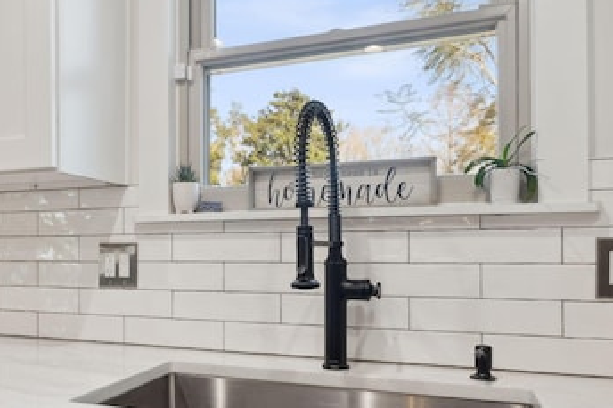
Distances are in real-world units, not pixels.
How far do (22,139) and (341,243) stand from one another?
83 cm

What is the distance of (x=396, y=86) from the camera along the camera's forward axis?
1609mm

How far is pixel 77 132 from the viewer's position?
142 cm

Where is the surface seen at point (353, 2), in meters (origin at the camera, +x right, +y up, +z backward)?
(0.12, 0.55, -1.68)

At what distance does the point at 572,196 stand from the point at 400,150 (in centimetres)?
43

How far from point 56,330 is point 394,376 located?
3.46 ft

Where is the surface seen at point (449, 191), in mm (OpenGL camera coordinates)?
(351, 25, -1499)

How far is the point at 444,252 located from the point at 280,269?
0.41 m

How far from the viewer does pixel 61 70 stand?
4.55ft

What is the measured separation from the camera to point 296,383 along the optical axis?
127 cm

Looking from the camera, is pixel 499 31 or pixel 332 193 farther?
pixel 499 31

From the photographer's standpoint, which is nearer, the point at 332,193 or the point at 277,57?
the point at 332,193

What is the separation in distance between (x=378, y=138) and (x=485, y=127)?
0.26 m

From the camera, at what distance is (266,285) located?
4.91ft

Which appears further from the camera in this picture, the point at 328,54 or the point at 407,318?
the point at 328,54

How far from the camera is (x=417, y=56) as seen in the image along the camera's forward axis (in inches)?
63.2

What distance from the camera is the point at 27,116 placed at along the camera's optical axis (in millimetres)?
1363

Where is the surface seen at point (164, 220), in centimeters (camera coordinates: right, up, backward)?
(-40, -5, -156)

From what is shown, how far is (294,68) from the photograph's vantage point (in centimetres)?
170

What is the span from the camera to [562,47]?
138 centimetres

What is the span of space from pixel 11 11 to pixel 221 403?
1114 millimetres
